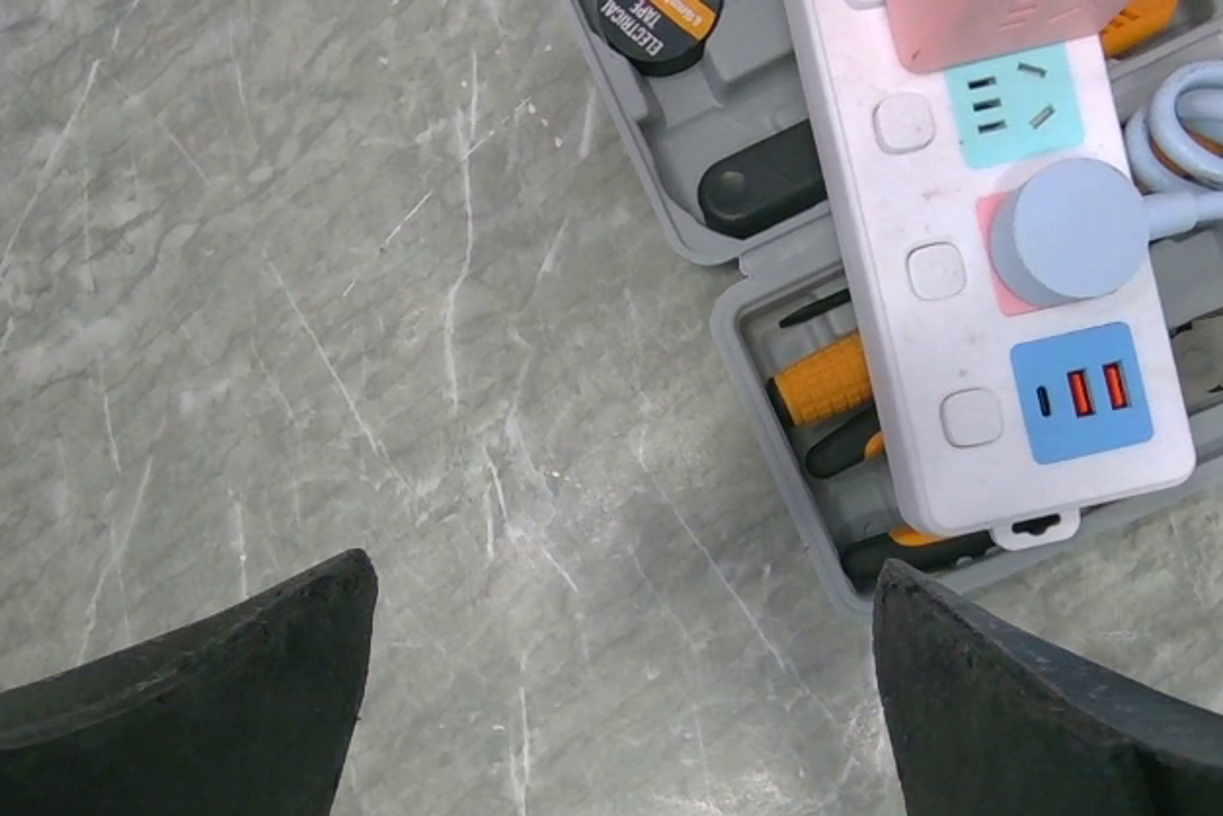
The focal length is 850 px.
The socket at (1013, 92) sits 23.1 cm from the camera.
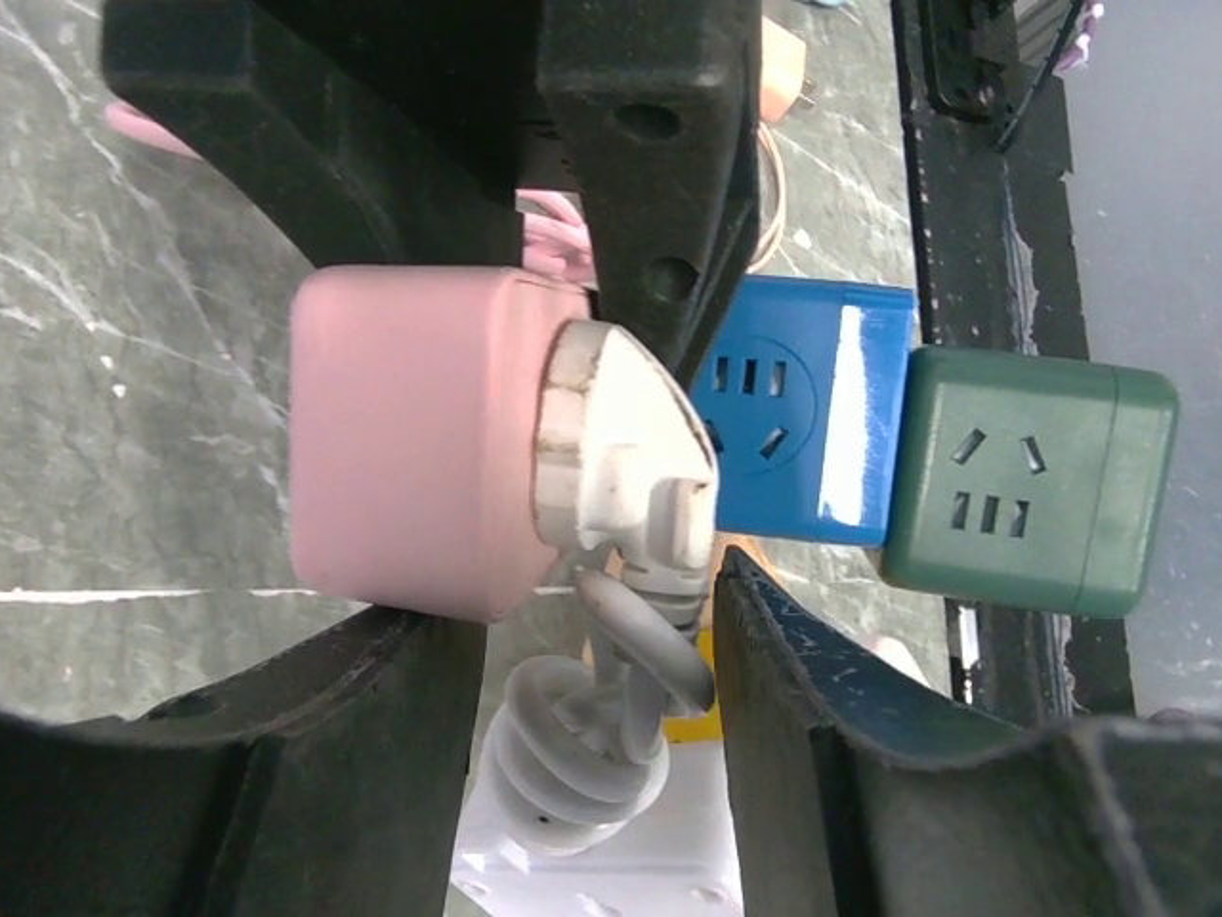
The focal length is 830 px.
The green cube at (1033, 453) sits 18.1 cm from the camera.
